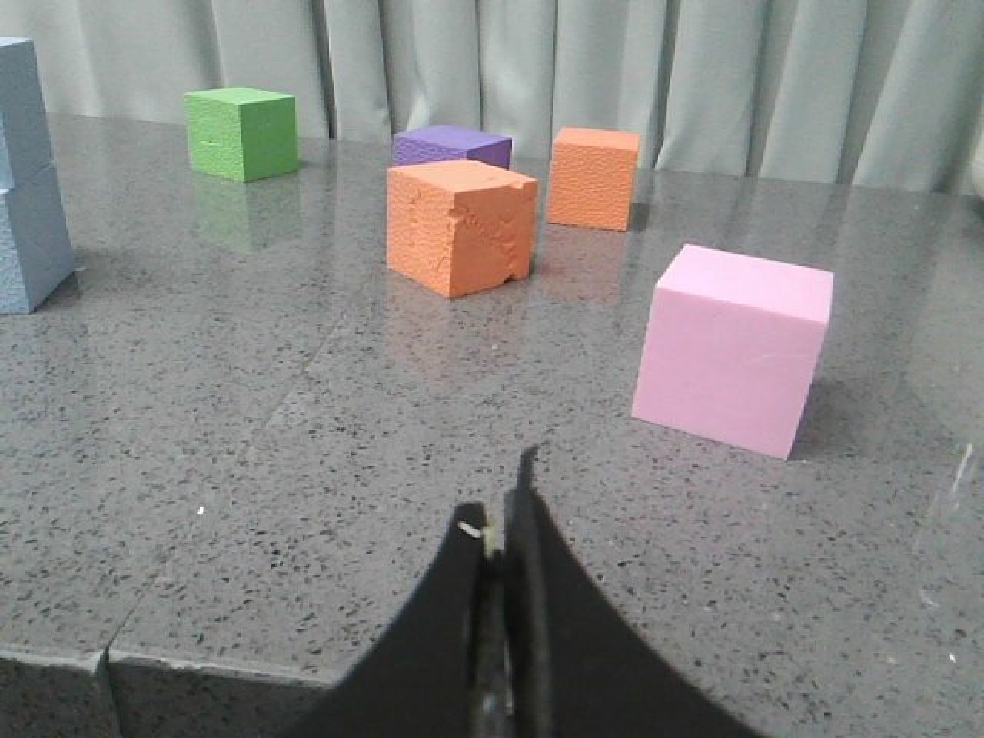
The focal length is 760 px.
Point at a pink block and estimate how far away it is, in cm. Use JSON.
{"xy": [735, 331], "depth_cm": 28.3}
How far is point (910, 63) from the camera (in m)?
0.677
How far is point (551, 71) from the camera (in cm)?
72.3
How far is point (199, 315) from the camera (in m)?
0.376
